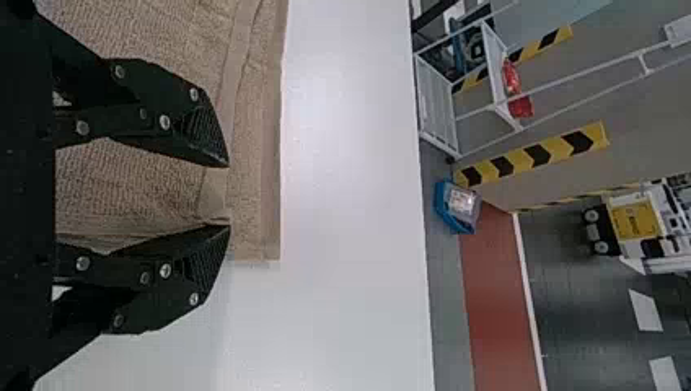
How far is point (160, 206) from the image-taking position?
19.3 cm

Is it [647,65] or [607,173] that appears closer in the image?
[647,65]

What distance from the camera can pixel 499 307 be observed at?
7.122 feet

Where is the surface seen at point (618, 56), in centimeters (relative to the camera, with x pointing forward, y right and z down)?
(167.2, 127.7, -65.8)

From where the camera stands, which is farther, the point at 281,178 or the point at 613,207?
the point at 613,207

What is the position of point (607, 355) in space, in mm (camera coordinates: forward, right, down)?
(3482, 2547, 1611)

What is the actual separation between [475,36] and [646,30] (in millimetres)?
951

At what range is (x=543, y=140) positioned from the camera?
5.940 ft

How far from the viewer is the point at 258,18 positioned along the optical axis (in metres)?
0.278

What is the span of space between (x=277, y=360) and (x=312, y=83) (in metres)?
0.220

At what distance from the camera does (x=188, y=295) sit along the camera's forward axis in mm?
154

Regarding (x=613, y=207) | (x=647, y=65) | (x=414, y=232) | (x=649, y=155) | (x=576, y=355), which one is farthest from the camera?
(x=613, y=207)

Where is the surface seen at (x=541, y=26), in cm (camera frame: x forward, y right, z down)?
(198.9, 108.4, -94.9)

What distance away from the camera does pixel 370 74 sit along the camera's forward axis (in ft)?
1.231

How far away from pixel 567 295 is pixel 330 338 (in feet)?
11.919

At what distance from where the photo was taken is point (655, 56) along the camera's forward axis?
156.1 centimetres

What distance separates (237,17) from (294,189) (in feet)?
0.448

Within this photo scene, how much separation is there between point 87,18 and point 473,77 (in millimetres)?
2343

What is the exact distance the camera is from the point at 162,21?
0.223 m

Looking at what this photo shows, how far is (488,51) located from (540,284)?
194.0 centimetres

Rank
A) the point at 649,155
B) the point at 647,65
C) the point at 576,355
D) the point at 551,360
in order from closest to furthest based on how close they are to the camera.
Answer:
the point at 647,65 → the point at 649,155 → the point at 551,360 → the point at 576,355

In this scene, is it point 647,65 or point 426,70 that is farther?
point 426,70

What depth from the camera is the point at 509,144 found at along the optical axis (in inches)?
76.78
